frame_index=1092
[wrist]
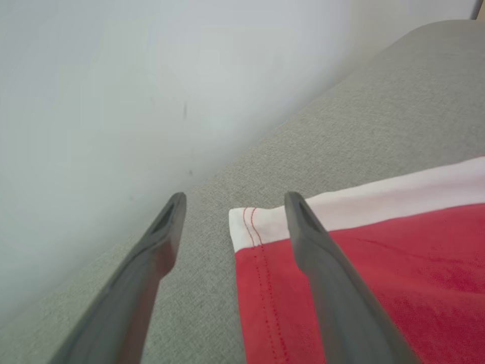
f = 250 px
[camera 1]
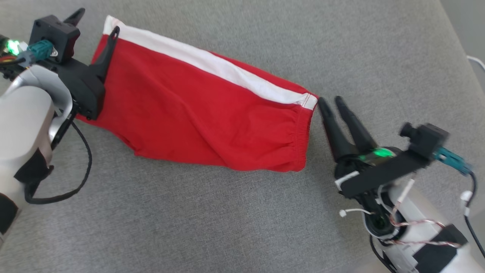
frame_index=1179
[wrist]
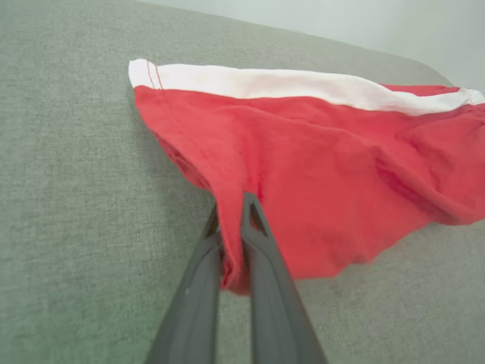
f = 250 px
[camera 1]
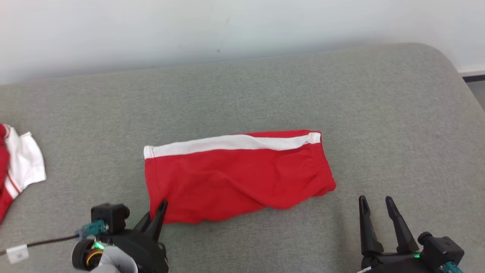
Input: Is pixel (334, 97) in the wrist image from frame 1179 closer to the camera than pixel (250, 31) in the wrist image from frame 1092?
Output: yes
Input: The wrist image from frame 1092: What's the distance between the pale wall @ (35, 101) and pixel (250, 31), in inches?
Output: 10.9 inches
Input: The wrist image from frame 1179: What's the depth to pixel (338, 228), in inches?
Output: 5.9 inches
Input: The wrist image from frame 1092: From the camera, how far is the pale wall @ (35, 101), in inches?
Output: 8.8 inches
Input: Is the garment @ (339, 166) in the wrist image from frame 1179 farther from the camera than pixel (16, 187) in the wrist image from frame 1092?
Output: no
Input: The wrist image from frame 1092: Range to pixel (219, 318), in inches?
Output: 5.1 inches
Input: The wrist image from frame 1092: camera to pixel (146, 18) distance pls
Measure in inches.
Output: 10.1 inches
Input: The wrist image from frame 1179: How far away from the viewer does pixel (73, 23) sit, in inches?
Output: 7.8 inches
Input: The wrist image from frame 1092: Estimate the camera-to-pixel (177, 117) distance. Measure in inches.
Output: 12.9 inches
